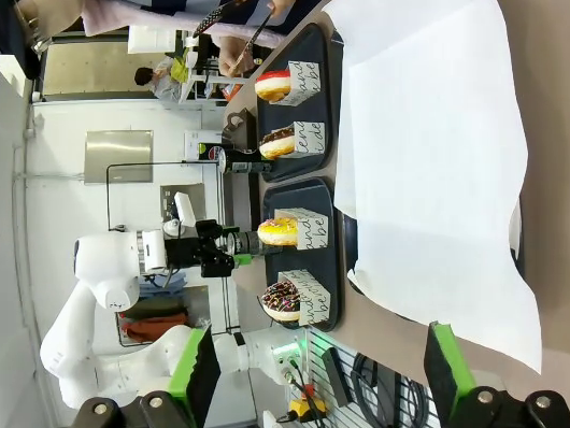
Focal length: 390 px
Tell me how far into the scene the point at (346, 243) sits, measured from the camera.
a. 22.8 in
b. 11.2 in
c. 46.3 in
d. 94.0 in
a.
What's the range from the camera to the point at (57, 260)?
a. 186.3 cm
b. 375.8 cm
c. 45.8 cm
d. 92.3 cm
b.
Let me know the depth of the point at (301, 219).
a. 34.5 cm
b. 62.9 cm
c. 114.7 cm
b.
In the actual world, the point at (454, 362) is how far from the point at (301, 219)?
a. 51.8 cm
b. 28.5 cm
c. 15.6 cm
a.
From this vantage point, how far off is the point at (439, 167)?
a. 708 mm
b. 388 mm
b.
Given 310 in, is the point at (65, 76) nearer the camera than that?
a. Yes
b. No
a.
